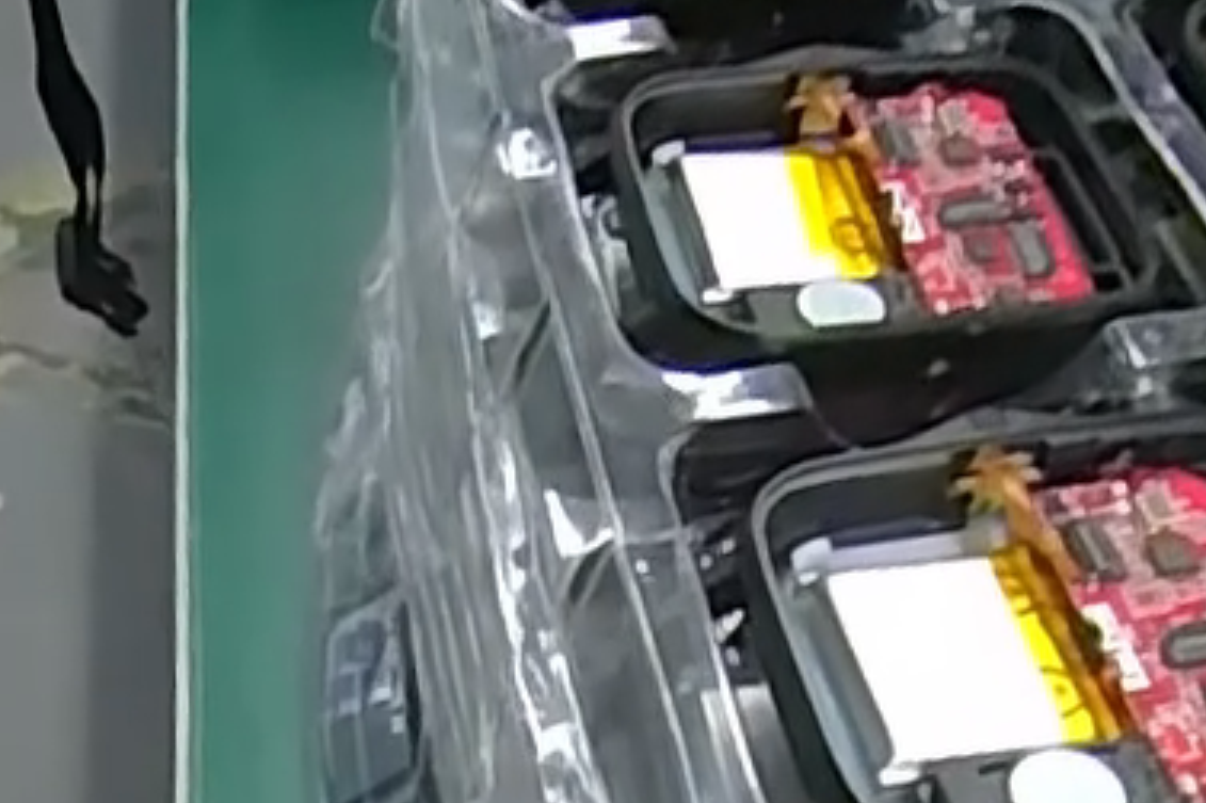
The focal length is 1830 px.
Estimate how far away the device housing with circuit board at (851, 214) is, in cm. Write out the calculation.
Edge pixels: (618, 230), (1126, 204)
Real span ≈ 4.5 cm
Apparent span = √((1126 - 618)² + (230 - 204)²) = 509 px
Distance = focal length × real span / apparent span = 1830 × 4.5 / 509 = 16.2 cm
